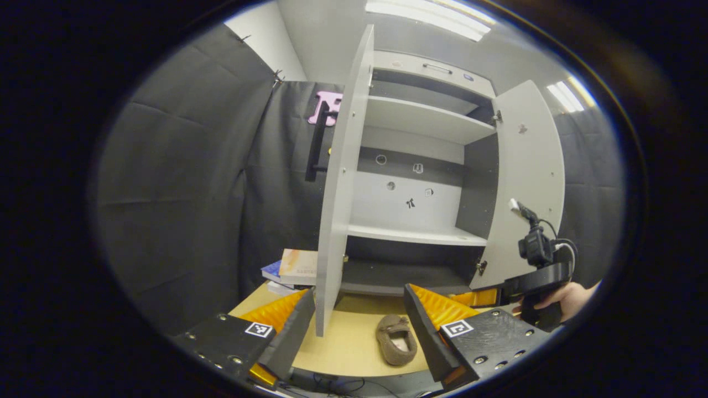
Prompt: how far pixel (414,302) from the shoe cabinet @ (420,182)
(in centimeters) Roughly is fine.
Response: Approximately 65 centimeters

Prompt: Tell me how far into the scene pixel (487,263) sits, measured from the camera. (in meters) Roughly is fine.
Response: Approximately 0.42 meters

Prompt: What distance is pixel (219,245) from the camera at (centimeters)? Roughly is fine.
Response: Approximately 79 centimeters

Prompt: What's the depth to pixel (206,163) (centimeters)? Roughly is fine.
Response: Approximately 72 centimeters

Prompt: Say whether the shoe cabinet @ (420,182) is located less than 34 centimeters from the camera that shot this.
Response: No

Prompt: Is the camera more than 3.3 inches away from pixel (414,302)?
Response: Yes

